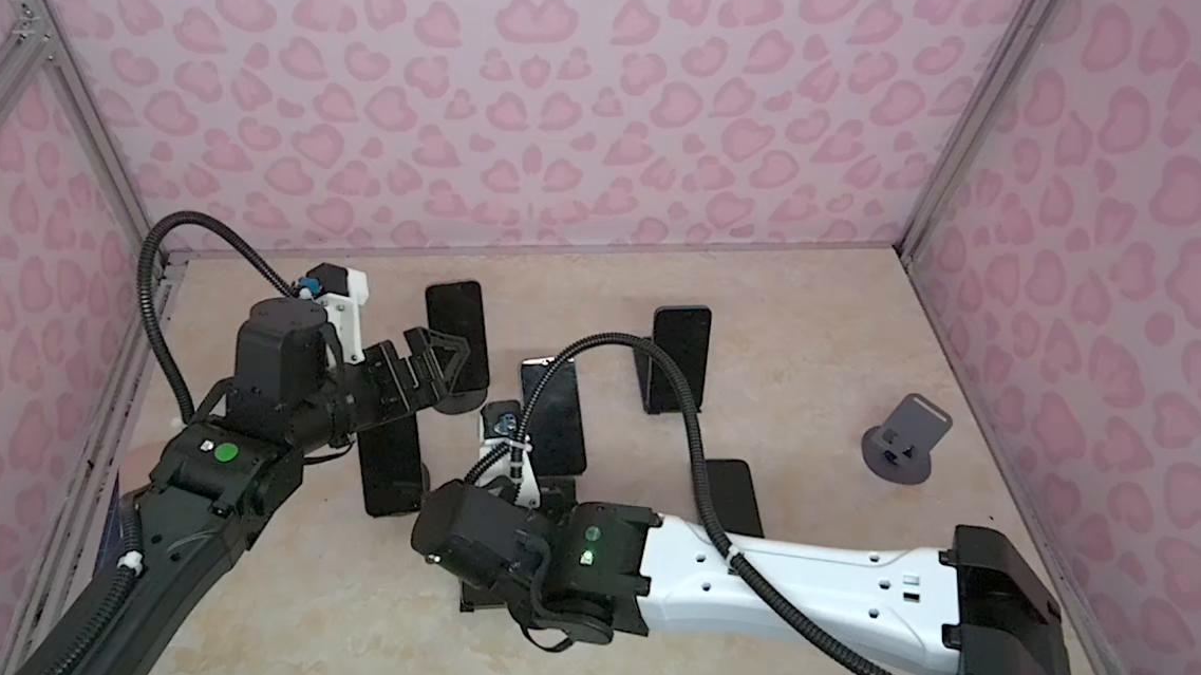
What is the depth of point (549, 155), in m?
1.13
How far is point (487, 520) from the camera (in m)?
0.55
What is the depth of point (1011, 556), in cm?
45.0
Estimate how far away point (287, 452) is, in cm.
56.0
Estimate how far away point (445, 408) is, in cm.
104.9
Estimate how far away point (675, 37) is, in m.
1.00
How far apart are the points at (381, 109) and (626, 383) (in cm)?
49.9
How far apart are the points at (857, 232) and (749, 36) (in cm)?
42.3
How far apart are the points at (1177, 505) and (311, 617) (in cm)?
92.5
